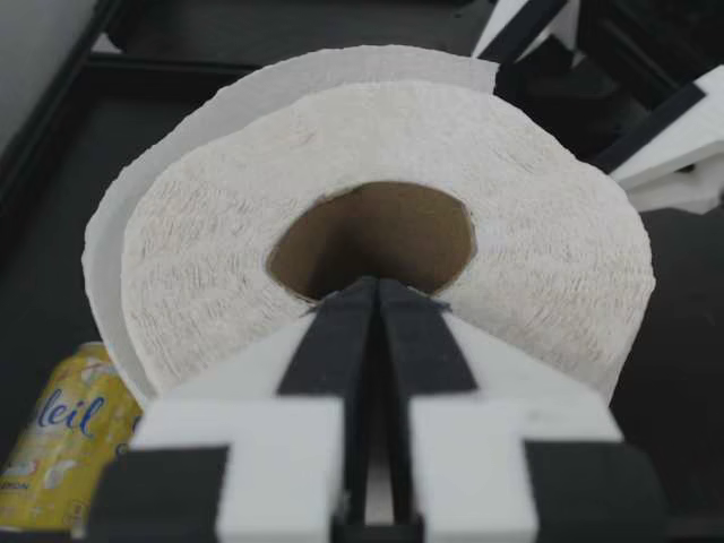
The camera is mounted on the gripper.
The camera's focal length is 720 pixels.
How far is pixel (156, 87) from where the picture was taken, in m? 0.537
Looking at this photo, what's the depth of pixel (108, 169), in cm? 48.5
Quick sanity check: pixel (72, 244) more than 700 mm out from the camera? no
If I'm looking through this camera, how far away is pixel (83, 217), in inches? 18.2
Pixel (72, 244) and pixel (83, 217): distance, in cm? 2.2
